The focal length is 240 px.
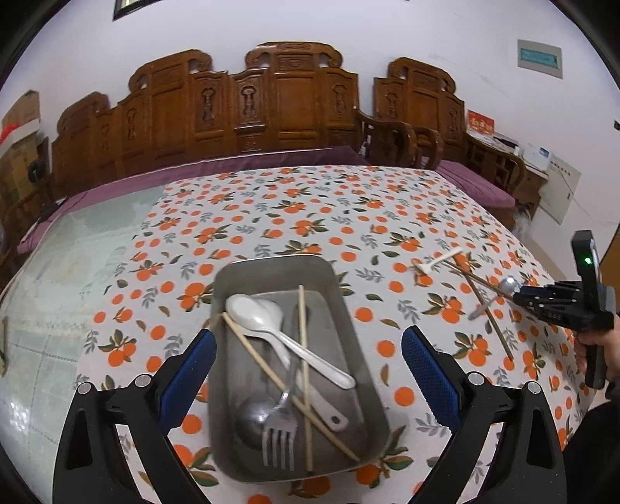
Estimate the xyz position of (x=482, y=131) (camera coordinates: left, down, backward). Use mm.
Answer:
(-1248, -957, -1185)

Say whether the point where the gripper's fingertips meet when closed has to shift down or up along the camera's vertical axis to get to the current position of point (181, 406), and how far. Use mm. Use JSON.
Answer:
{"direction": "down", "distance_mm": 17}

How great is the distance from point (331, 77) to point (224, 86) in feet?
1.883

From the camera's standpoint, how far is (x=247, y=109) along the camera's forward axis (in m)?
1.020

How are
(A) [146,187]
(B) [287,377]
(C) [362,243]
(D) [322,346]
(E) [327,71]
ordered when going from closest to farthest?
1. (B) [287,377]
2. (D) [322,346]
3. (C) [362,243]
4. (A) [146,187]
5. (E) [327,71]

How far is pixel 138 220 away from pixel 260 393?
1.520 ft

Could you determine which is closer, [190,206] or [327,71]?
[190,206]

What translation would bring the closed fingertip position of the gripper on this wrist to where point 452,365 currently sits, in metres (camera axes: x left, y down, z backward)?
(-0.055, 0.004, 0.056)

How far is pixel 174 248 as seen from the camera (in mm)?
349

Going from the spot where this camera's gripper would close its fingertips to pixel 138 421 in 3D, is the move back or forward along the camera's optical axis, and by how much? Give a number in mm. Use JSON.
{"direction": "back", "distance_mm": 87}

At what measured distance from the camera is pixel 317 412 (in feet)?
0.589

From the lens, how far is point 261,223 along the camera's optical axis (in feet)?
1.328

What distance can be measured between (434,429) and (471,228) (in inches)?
16.73

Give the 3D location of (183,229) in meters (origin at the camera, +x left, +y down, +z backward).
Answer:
(0.232, -0.064, -0.391)

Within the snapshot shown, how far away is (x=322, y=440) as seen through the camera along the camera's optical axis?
16.1cm

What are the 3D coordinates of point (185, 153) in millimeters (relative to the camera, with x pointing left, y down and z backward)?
(662, -591, -1051)

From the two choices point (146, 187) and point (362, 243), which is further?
point (146, 187)

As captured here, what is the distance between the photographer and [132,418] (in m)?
0.044

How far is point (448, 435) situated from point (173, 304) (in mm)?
343

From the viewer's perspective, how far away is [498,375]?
0.191 meters

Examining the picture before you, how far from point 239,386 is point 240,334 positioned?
5.2 cm

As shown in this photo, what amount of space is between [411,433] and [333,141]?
1288mm

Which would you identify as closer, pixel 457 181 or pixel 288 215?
pixel 288 215

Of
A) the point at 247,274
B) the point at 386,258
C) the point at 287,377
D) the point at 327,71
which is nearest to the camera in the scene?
the point at 287,377

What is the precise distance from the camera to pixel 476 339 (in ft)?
0.762

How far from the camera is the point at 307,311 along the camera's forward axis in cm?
26.5

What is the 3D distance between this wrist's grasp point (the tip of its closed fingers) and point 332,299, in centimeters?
12.7
